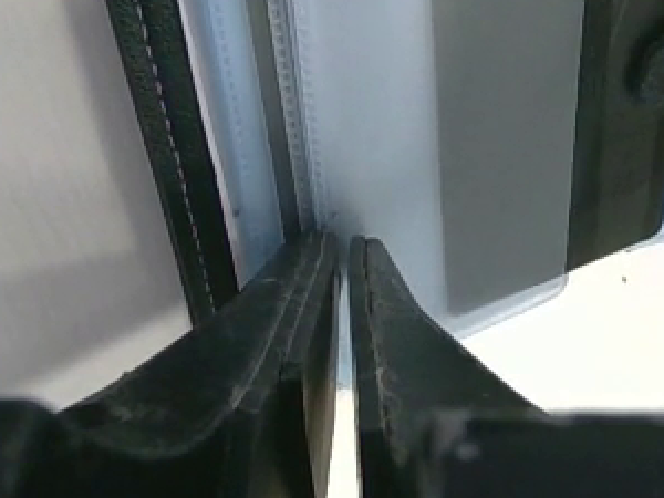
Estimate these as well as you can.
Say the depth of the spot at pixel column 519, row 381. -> 221 mm.
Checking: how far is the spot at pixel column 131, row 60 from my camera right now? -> 123 mm.
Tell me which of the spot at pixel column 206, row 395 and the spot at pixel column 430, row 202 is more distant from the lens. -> The spot at pixel column 430, row 202.
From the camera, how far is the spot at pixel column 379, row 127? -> 142 mm.
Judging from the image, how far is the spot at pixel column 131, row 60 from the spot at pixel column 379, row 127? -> 42 mm.
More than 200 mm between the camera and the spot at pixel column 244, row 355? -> No.
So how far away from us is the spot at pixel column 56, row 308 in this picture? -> 145 mm.
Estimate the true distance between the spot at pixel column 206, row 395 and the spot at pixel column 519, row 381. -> 153 mm.
